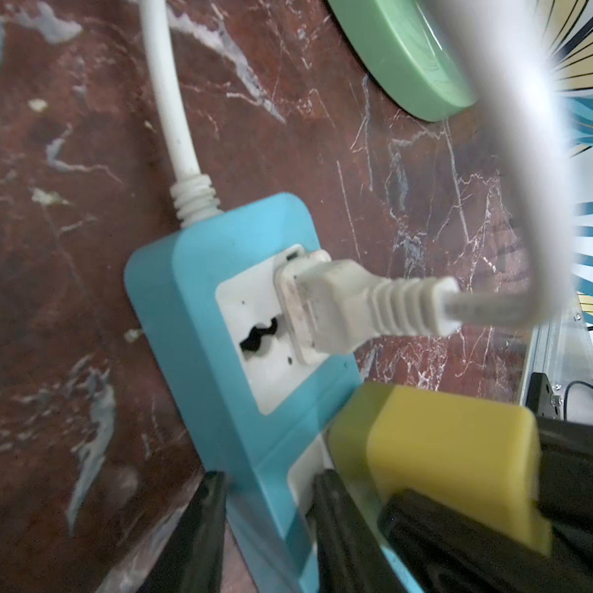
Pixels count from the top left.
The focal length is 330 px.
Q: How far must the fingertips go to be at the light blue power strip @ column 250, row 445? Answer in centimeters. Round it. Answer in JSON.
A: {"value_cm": 2}
